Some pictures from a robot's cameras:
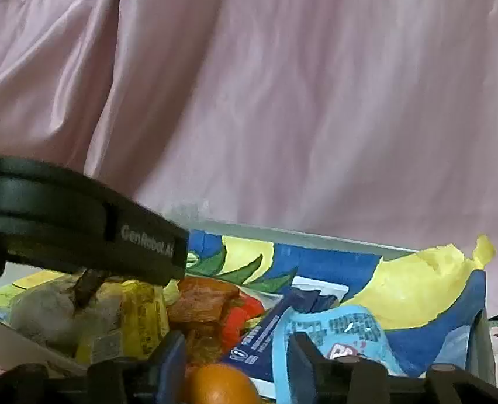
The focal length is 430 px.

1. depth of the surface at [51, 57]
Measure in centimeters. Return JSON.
{"answer_cm": 40.3}
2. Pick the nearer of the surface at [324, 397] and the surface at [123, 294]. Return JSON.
{"answer": "surface at [324, 397]"}
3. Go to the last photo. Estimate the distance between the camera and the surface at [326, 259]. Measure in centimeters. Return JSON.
{"answer_cm": 36.3}
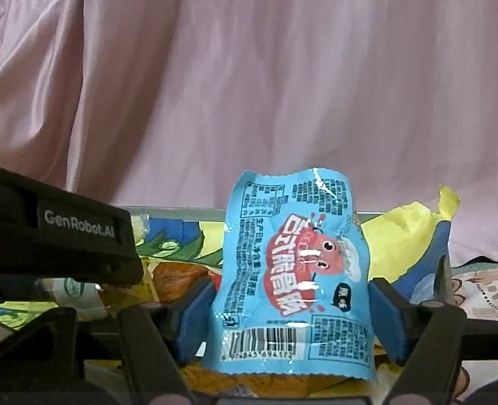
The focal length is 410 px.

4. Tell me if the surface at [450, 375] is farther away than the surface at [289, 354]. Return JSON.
{"answer": false}
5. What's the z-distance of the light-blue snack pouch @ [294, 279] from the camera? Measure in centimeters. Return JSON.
{"answer_cm": 13.0}
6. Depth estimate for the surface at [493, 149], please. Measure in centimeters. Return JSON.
{"answer_cm": 40.1}
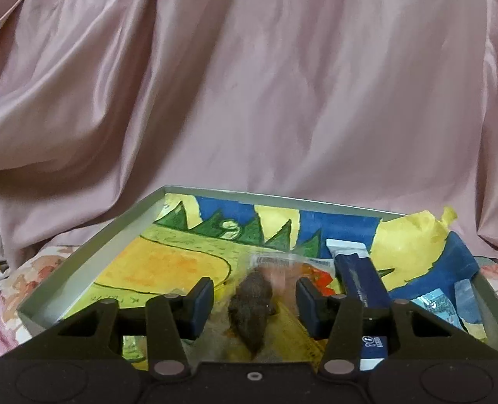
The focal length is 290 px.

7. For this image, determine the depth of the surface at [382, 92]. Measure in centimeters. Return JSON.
{"answer_cm": 33.2}
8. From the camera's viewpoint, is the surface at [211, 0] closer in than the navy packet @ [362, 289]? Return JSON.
{"answer": false}
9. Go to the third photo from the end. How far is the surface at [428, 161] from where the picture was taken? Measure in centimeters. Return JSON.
{"answer_cm": 41.7}
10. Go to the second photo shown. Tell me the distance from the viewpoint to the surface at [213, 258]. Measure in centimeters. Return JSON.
{"answer_cm": 35.8}
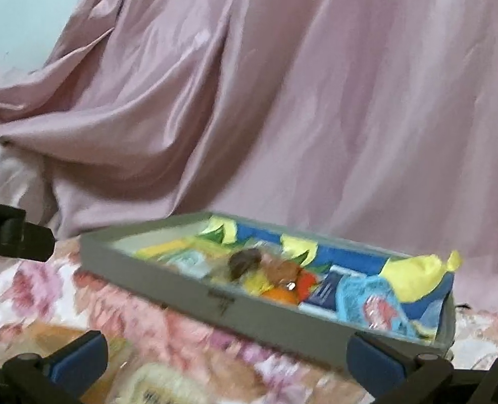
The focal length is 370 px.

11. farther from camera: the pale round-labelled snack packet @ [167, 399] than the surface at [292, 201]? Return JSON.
{"answer": false}
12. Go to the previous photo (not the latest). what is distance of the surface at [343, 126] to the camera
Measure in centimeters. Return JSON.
{"answer_cm": 36.1}
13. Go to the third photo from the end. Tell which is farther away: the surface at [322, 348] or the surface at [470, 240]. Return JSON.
{"answer": "surface at [470, 240]"}
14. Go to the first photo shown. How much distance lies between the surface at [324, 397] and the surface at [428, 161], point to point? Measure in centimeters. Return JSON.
{"answer_cm": 37.7}
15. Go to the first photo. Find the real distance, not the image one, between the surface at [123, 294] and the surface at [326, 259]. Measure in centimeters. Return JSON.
{"answer_cm": 19.2}
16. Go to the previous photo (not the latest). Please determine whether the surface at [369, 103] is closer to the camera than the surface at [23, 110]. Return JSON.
{"answer": false}
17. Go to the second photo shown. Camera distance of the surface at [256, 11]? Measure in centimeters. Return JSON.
{"answer_cm": 43.1}
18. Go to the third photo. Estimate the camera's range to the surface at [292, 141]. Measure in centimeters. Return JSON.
{"answer_cm": 38.7}
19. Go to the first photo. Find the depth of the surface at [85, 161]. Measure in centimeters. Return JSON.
{"answer_cm": 45.0}
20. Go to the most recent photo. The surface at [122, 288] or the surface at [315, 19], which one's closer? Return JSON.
{"answer": "surface at [122, 288]"}
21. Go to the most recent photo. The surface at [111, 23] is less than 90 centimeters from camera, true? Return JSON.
{"answer": true}
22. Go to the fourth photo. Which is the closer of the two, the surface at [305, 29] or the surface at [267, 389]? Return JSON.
{"answer": "surface at [267, 389]"}
